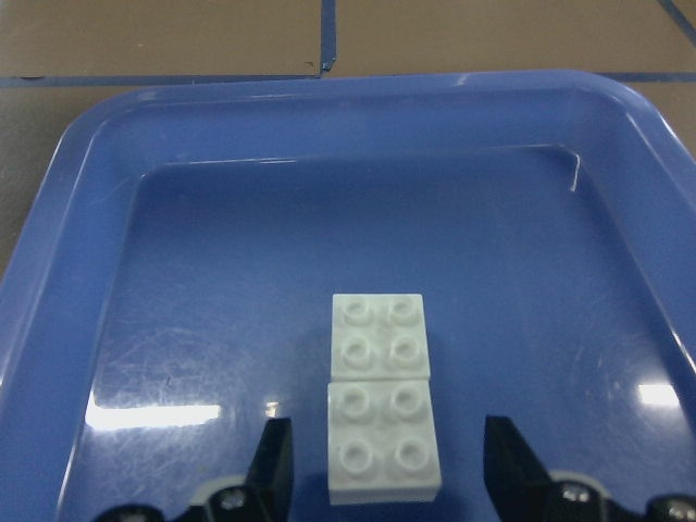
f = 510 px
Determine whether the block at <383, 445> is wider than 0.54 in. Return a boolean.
True

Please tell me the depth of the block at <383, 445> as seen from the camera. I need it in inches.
About 5.9 in

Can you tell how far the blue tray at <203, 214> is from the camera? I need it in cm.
About 23.1 cm

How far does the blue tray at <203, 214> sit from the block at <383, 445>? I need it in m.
About 0.135 m

